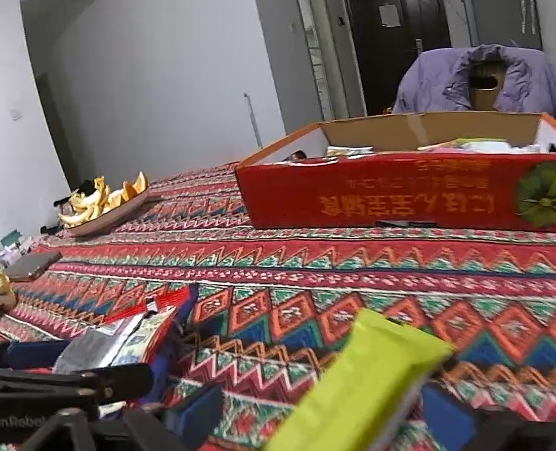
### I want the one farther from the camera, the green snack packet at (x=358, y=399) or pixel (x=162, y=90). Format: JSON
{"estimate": "pixel (x=162, y=90)"}

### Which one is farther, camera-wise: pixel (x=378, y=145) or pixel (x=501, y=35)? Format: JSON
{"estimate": "pixel (x=501, y=35)"}

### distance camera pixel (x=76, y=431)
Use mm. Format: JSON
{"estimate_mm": 68}

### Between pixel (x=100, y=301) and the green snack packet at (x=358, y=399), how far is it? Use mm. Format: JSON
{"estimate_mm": 295}

